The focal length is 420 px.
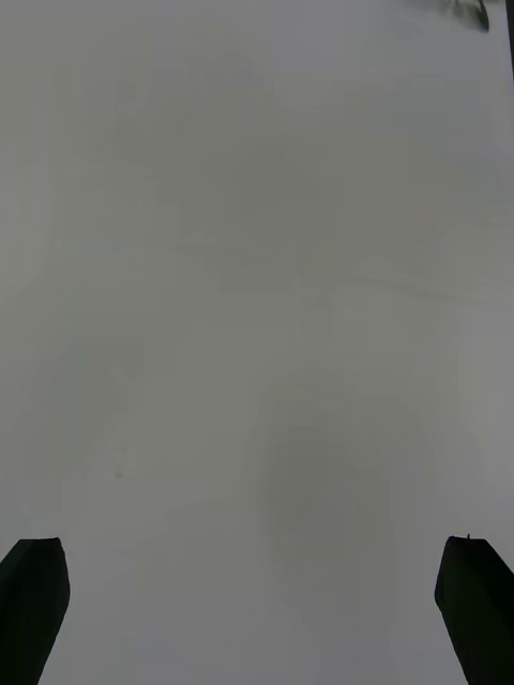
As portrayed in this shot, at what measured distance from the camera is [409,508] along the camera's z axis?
27.3 centimetres

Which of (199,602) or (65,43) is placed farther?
(65,43)

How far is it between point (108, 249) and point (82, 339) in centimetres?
6.7

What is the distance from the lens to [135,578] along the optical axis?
23.6cm

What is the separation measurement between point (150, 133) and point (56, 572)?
317 millimetres

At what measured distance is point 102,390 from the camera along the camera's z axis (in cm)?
26.3

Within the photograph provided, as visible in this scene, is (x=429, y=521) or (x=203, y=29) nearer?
(x=429, y=521)

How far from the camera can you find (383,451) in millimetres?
281

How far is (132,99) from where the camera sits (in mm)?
331

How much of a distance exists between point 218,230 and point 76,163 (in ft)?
0.379

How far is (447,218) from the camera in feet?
1.141

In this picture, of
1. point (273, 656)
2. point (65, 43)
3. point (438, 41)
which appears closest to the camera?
point (273, 656)

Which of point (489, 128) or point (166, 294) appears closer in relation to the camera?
point (166, 294)

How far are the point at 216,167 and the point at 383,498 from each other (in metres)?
0.268

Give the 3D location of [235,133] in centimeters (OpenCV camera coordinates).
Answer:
(-1.6, -17.0, 33.7)

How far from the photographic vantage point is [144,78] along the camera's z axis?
33.8 centimetres

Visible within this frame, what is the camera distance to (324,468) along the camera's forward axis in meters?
0.271

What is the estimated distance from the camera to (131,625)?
0.229 m

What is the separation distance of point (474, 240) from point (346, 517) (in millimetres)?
246

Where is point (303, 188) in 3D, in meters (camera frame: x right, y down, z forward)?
(0.039, -0.122, 0.332)

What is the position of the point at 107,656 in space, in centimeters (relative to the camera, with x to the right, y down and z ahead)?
(-7.9, 16.9, 22.3)

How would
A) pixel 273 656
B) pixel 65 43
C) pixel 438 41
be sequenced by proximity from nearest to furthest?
1. pixel 273 656
2. pixel 65 43
3. pixel 438 41

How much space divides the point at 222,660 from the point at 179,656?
2.4cm
